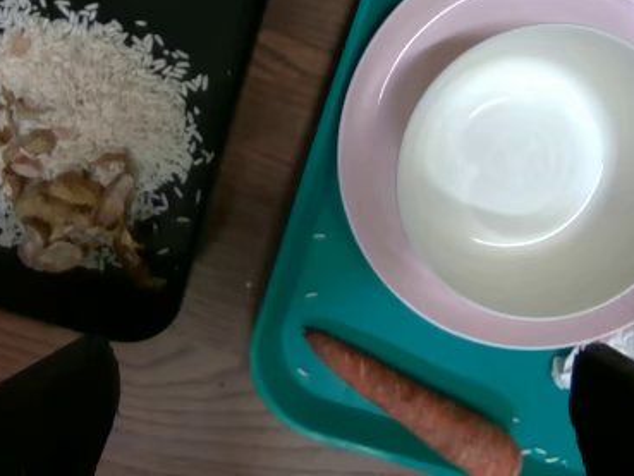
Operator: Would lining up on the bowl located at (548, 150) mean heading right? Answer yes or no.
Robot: Yes.
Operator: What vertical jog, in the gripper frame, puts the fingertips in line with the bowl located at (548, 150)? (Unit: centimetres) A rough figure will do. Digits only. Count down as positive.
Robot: 4
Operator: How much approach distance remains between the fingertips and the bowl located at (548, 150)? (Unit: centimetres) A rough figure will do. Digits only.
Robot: 17
